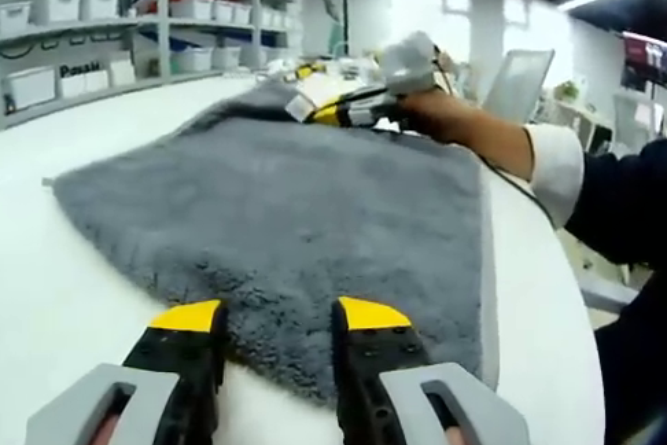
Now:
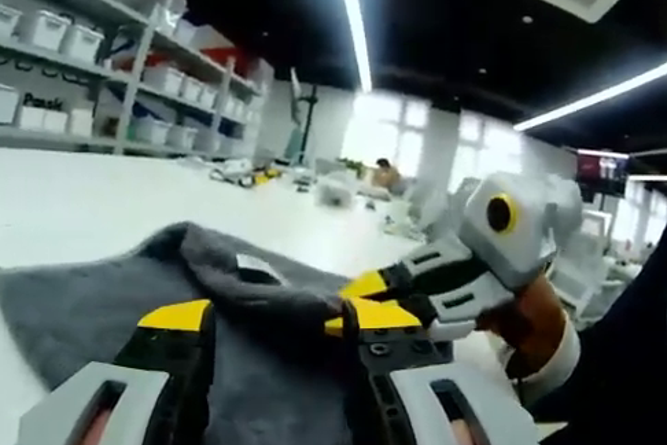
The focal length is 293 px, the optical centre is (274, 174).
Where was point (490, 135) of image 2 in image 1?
[535, 16]
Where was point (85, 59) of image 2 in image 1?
[108, 16]
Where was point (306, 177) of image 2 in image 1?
[354, 68]
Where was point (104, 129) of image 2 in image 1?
[147, 72]
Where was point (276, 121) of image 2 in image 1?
[315, 21]
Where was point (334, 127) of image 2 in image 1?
[373, 17]
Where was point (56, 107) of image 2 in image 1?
[95, 68]
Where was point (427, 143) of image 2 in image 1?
[474, 26]
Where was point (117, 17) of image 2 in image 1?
out of view
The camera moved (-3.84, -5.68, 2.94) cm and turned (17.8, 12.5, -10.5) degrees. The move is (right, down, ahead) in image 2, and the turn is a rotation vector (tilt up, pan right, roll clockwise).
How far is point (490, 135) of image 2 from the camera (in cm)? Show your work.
In image 1: (535, 16)
Lens distortion: too large to triangulate
Depth by eye ~ 496.2 cm
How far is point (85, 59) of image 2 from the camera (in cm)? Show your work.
In image 1: (108, 16)
Lens distortion: too large to triangulate
Depth by eye ~ 172.3 cm
